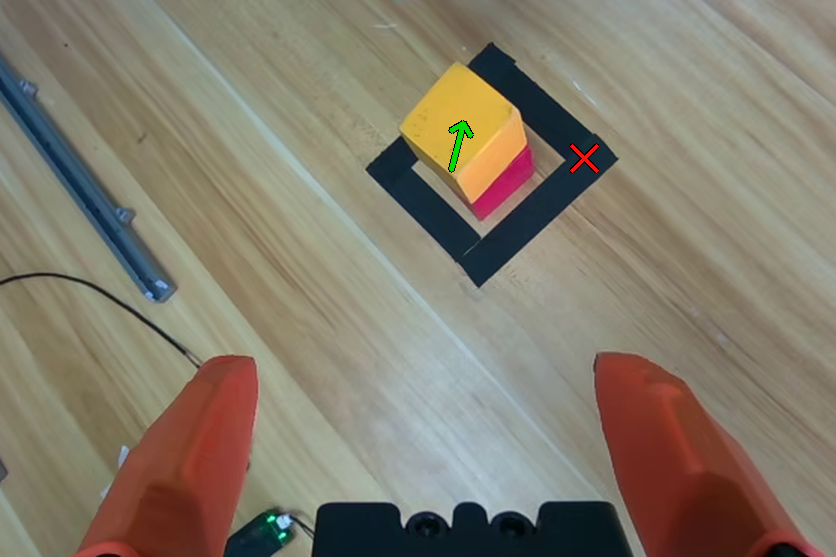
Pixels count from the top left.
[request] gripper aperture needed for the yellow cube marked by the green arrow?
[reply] 5.0 cm
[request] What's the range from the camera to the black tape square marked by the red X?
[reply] 32.2 cm
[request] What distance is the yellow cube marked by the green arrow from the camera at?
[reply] 26.0 cm
